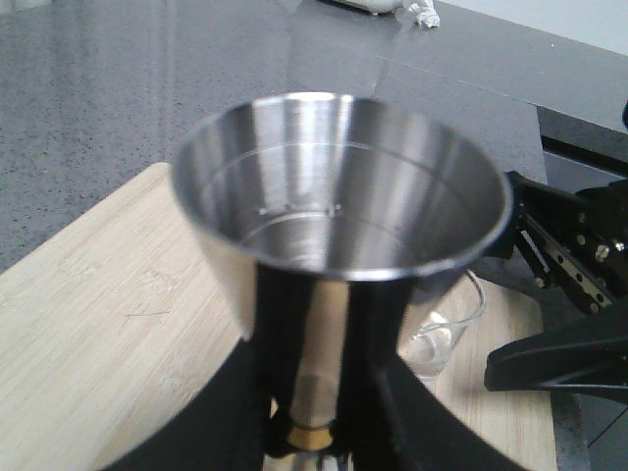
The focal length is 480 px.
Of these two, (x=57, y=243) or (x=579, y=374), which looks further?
(x=57, y=243)

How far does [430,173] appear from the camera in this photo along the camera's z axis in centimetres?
9.5

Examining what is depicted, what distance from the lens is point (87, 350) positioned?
217 mm

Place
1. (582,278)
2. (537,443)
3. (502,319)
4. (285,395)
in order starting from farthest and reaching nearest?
(502,319) → (582,278) → (537,443) → (285,395)

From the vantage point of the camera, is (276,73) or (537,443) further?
(276,73)

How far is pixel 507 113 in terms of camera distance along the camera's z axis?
64.9 centimetres

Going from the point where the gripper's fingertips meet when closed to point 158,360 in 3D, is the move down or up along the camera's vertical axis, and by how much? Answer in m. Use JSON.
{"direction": "down", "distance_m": 0.032}

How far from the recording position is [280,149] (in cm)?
9.9

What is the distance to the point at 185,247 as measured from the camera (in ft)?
0.926

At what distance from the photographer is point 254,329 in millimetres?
70

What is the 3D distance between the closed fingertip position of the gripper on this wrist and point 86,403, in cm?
13.1

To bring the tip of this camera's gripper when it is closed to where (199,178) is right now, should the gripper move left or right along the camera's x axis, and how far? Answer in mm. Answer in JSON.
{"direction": "left", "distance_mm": 19}

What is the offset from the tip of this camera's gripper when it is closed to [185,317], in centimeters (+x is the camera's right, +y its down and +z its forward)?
(-6.4, 1.8, 12.6)

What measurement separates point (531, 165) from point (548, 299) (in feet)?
0.806

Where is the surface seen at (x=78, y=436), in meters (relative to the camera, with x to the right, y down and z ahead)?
(-0.091, 0.085, 0.188)

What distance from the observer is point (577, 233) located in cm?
25.9

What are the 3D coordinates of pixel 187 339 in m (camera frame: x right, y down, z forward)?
(-0.061, 0.059, 0.233)

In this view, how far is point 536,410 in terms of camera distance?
0.242 m

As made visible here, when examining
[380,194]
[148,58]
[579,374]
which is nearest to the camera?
[380,194]

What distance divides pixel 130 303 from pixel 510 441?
0.192 m

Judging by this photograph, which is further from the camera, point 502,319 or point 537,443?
point 502,319

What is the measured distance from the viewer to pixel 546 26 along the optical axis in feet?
3.796

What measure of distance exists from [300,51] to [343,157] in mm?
604

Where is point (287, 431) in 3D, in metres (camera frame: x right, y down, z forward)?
(-0.004, 0.031, 0.069)

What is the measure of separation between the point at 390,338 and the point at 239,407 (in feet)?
0.084

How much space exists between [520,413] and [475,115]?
45.4 centimetres

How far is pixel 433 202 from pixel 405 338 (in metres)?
0.034
